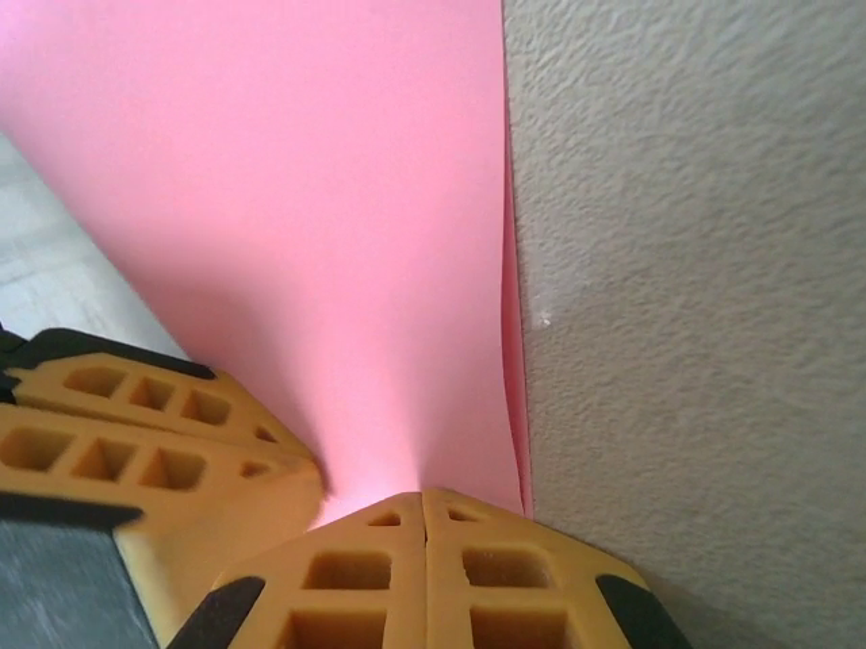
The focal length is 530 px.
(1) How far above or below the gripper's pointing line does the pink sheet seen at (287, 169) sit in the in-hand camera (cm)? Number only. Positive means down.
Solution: -5.7
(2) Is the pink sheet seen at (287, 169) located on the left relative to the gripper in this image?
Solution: yes
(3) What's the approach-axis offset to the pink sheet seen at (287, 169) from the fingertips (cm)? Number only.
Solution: 1.1
